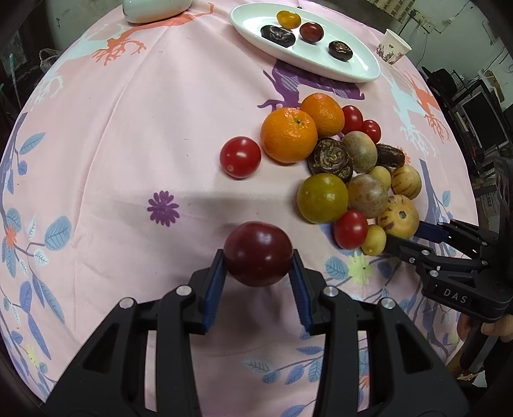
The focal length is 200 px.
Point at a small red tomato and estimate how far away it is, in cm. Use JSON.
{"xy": [241, 155], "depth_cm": 13.5}
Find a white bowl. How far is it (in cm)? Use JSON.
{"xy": [319, 57], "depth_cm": 22.7}
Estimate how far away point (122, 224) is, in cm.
12.3
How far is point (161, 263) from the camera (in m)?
0.124
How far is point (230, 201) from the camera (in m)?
0.147
